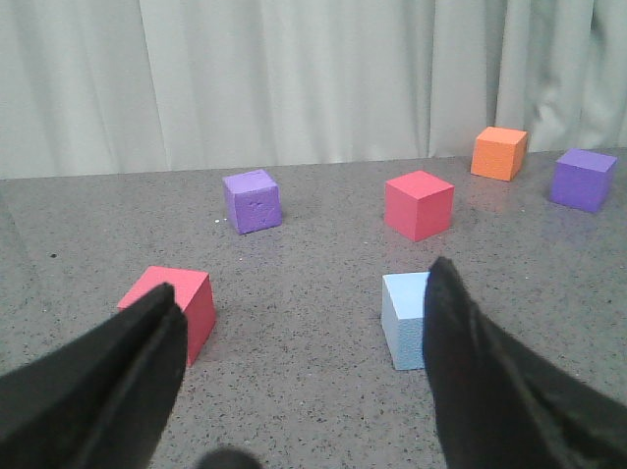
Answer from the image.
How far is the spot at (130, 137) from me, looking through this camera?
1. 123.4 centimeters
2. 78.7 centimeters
2
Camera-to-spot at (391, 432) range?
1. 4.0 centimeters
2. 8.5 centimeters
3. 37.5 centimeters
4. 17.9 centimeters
3
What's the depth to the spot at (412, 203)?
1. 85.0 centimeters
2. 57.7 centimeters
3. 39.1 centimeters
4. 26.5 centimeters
2
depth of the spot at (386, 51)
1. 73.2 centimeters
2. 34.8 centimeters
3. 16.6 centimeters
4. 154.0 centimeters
1
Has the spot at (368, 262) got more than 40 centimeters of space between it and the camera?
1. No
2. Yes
2
